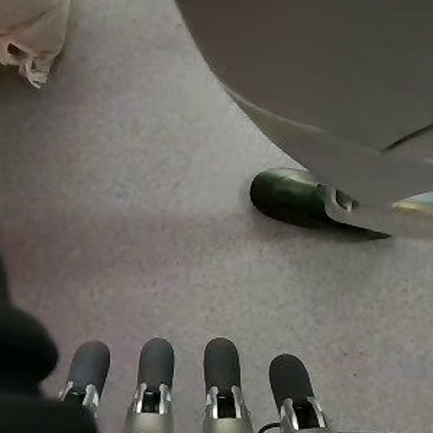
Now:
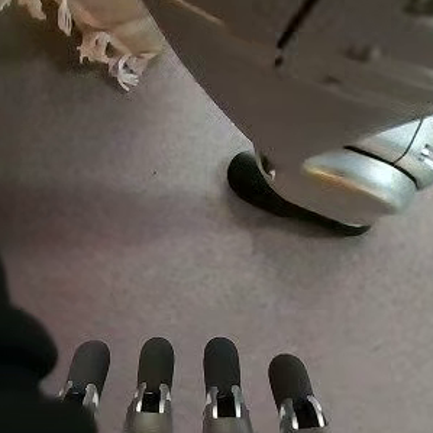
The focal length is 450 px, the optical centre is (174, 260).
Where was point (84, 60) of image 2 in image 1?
out of view
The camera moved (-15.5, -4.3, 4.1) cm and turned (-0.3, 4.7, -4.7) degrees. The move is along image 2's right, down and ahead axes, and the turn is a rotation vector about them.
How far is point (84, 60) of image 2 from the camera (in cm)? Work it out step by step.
Same point in image 1: out of view, so can't triangulate
Depth by eye ≈ 55.6 cm
